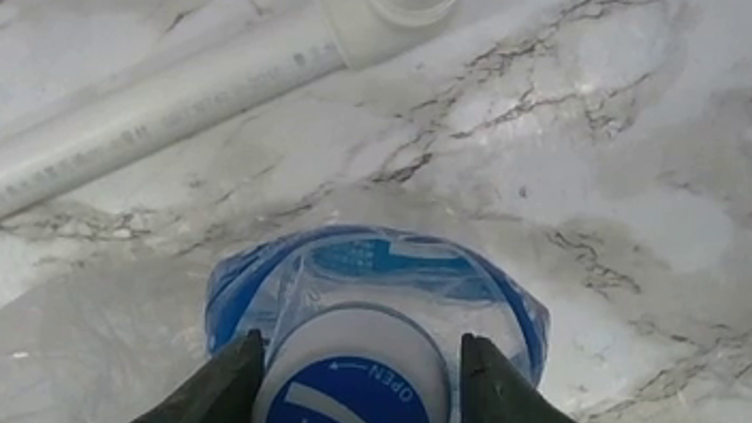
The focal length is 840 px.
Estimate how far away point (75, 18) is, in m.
0.318
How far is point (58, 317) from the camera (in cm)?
33.3
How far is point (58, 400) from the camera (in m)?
0.337
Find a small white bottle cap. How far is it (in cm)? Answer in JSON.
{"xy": [353, 402], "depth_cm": 12.7}
